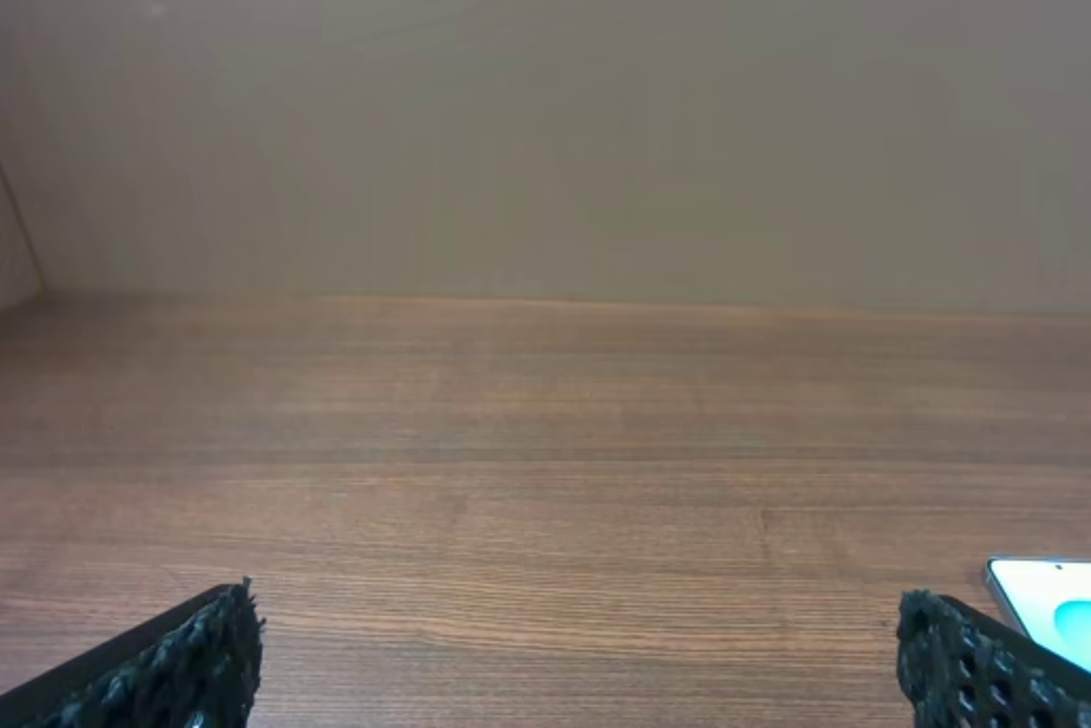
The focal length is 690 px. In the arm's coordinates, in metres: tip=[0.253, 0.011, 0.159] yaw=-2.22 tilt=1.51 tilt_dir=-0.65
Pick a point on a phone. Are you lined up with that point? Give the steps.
Phone: pixel (1083, 606)
Spot straight below the gripper: below the picture
Offset right in the picture ≈ 0.227 m
Offset up in the picture ≈ 0.157 m
Picture right, in the arm's axes = (cos(yaw), sin(yaw)) = (cos(-2.22), sin(-2.22)) = (-0.605, -0.797)
Picture up, in the arm's axes = (-sin(yaw), cos(yaw)) = (0.797, -0.605)
Move = offset right × picture right + offset up × picture up = 0.227 × (-0.605, -0.797) + 0.157 × (0.797, -0.605) = (-0.012, -0.276) m
Goal = tip + move = (0.253, 0.011) + (-0.012, -0.276) = (0.241, -0.265) m
Distance to move = √((-0.012)² + (-0.276)²) = 0.276 m
Lined up (within 0.02 m)? 0.276 ≥ 0.02, so no
